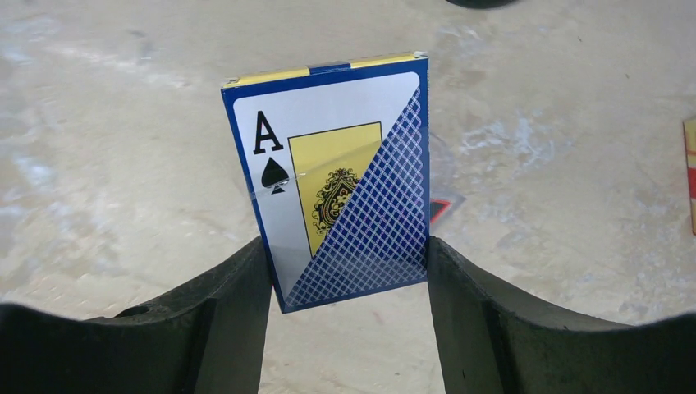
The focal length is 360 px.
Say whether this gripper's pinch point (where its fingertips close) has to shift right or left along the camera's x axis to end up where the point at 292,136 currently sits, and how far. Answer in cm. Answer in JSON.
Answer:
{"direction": "left", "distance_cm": 1.8}

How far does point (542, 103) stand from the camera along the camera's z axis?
24.4cm

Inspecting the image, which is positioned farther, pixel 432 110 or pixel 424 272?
pixel 432 110

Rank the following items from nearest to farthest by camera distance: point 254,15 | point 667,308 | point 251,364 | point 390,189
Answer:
point 251,364
point 390,189
point 254,15
point 667,308

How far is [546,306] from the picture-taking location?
3.12 inches

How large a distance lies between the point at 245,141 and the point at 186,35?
15.6 centimetres

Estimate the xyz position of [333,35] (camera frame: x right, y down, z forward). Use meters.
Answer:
(-0.013, -0.106, 0.226)

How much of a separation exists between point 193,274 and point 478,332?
0.224m

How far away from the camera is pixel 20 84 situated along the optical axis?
0.221m

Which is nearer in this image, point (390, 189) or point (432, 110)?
point (390, 189)

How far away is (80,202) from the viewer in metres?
0.240

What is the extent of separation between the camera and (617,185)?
0.855ft

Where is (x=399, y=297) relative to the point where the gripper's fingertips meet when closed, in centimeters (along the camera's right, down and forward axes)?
(3.6, 4.6, 12.2)

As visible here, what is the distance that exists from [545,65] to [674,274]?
0.201m

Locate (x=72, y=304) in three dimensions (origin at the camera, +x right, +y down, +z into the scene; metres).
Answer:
(-0.205, 0.074, 0.255)

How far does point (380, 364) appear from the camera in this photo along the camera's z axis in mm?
282

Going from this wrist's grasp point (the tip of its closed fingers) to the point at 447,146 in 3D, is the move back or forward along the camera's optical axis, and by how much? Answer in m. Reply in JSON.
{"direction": "forward", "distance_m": 0.098}

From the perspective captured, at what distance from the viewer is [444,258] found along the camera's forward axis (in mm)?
121

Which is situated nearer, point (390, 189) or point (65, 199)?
point (390, 189)

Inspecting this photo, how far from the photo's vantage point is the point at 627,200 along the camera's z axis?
264 millimetres

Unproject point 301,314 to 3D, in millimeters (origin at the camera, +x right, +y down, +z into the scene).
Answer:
(-40, 85, 268)

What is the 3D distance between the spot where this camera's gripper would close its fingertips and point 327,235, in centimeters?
2.2

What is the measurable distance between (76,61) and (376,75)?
0.216m

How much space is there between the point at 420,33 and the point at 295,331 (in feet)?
0.752

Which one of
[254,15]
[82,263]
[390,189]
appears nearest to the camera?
[390,189]

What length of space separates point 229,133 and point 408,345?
20.7 centimetres

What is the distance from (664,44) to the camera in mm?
240
